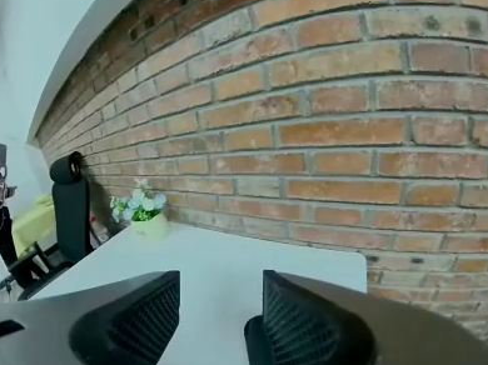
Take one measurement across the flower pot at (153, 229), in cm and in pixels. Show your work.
True span ≈ 11.0 cm
Edges: (136, 233), (167, 224)
Span in pixels = √((167 − 136)² + (233 − 224)²) = 32 px
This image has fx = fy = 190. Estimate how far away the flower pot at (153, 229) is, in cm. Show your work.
Distance from the camera = focal length × true span / span in pixels = 190 × 11.0 / 32 = 65.3 cm
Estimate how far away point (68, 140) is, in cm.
105.0
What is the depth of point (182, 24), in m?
0.364
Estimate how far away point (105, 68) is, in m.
0.566
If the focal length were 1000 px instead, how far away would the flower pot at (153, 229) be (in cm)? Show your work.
Distance from the camera = focal length × true span / span in pixels = 1000 × 11.0 / 32 = 343.8 cm
